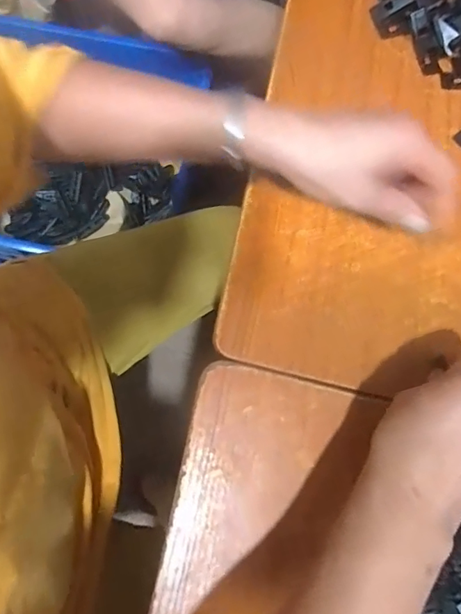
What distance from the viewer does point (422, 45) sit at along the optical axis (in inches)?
17.87

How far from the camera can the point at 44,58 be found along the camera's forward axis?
0.296m

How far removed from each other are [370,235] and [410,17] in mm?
232

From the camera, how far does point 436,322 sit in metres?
0.421

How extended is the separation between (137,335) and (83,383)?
7.7 cm

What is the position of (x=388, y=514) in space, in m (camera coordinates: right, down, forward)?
(0.085, 0.111, 0.307)

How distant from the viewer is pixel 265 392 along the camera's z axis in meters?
0.397

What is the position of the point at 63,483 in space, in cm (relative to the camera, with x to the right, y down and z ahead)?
(-14.0, 13.8, 40.3)

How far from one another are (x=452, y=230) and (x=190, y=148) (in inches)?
9.86

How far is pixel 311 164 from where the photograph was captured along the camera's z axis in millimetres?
304

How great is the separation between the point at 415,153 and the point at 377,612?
255 mm

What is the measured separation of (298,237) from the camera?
42.1 centimetres

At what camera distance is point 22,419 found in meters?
0.349

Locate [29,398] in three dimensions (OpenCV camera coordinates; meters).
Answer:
(-0.160, 0.067, 0.371)

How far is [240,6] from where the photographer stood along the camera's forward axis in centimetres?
62.4

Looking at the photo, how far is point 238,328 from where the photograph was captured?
40.6 centimetres
